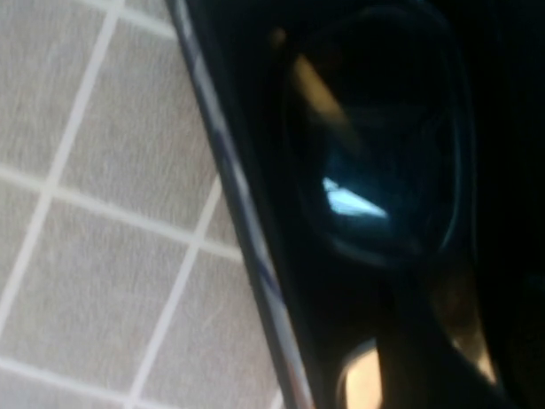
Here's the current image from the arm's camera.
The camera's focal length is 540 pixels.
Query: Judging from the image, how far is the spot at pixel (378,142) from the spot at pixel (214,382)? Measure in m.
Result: 0.077 metres
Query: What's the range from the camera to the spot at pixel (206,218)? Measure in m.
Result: 0.138 metres
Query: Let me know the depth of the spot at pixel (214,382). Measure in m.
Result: 0.146 metres
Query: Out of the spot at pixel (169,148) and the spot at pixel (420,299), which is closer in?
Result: the spot at pixel (420,299)
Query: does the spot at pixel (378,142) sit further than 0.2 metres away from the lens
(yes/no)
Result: no
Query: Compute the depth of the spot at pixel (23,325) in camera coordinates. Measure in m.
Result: 0.134 metres
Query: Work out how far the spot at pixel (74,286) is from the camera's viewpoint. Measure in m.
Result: 0.134 metres
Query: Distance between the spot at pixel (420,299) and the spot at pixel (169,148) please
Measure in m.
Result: 0.070 metres
